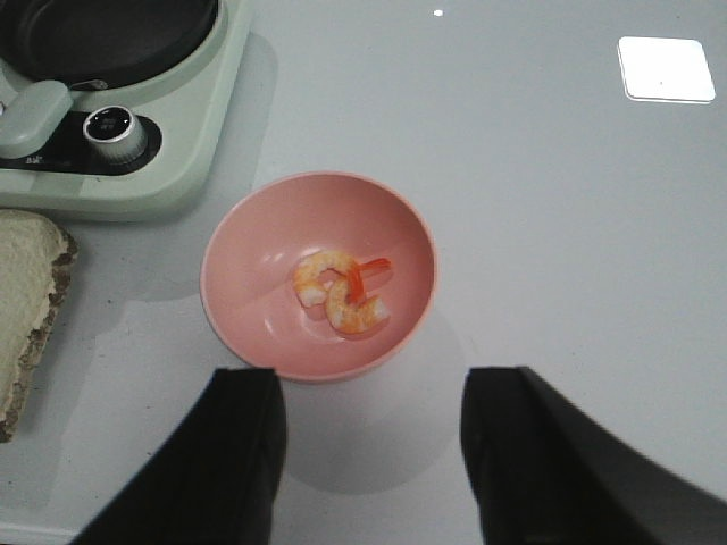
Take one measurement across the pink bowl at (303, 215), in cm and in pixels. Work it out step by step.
True size ≈ 13.4 cm
Edge pixels: (201, 276), (435, 276)
Size in pixels = 435 - 201 = 234 px
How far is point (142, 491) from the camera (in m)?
0.08
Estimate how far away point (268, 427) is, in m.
0.10
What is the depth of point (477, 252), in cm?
38.6
